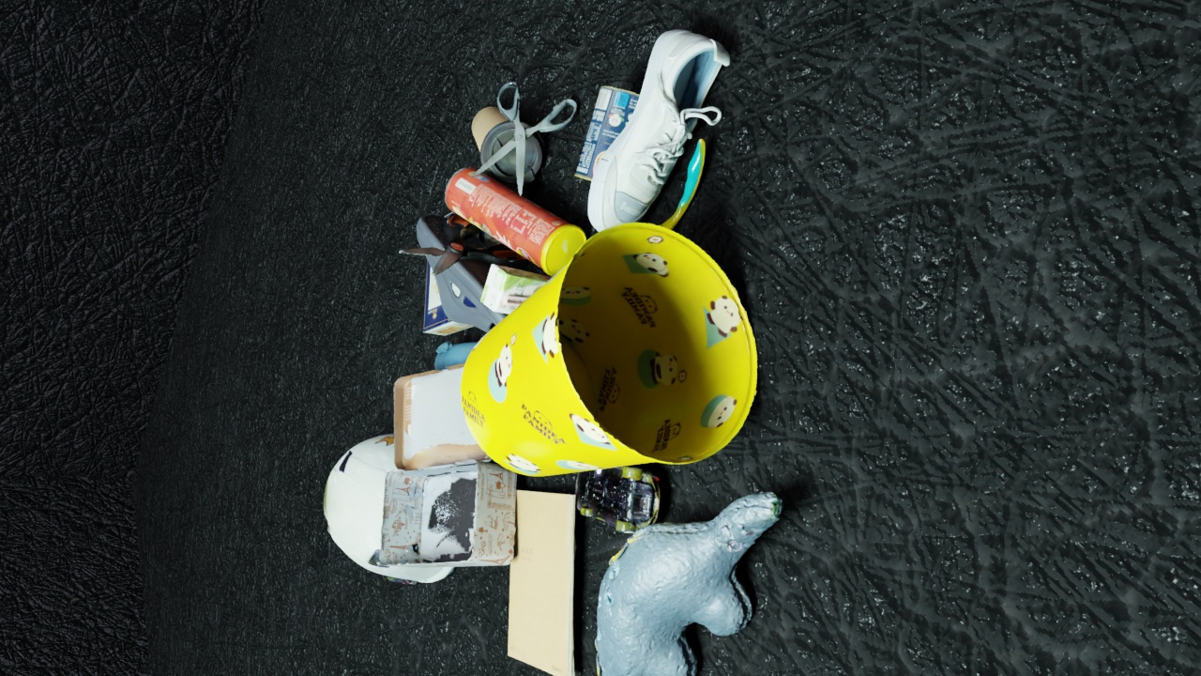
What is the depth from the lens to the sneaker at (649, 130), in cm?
94.9
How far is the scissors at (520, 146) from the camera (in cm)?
114.8
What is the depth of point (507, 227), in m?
1.101
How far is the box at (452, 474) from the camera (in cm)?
114.0
